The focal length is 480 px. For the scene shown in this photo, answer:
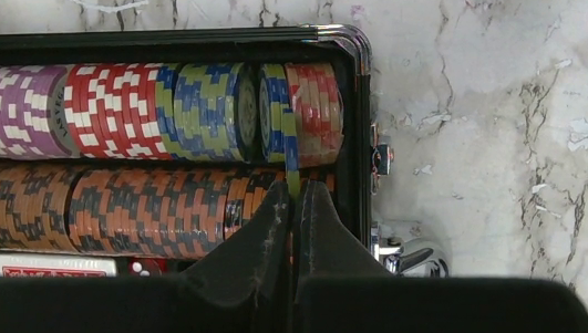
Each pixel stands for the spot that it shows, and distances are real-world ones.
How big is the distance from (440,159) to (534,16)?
72 mm

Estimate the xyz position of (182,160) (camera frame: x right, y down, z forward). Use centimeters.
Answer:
(-4.7, -0.3, 20.9)

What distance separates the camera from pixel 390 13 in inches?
7.79

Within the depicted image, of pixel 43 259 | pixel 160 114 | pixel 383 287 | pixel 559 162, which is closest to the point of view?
pixel 383 287

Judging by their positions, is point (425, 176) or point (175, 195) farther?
point (425, 176)

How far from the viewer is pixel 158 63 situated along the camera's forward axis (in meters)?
0.19

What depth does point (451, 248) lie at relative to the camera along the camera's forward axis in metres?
0.22

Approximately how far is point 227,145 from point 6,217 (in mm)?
103

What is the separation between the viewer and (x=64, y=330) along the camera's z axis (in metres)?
0.03

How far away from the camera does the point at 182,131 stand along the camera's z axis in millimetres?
180

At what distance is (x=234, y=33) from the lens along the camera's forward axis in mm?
178

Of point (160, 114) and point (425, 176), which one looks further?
point (425, 176)

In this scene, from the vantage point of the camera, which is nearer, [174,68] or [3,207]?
[174,68]

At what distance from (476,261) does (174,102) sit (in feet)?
0.50

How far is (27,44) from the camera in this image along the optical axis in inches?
7.74

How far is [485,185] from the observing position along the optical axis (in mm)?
212

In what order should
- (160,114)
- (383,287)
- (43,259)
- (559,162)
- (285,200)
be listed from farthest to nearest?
(43,259) → (559,162) → (160,114) → (285,200) → (383,287)

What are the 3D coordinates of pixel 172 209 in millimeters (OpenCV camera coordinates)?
(-48, 17, 194)

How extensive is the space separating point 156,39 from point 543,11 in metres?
0.15

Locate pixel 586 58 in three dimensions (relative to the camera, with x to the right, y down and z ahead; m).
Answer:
(0.121, -0.045, 0.188)

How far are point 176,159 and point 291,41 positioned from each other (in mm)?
66

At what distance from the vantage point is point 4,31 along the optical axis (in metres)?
0.24

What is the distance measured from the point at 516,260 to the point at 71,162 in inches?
8.14
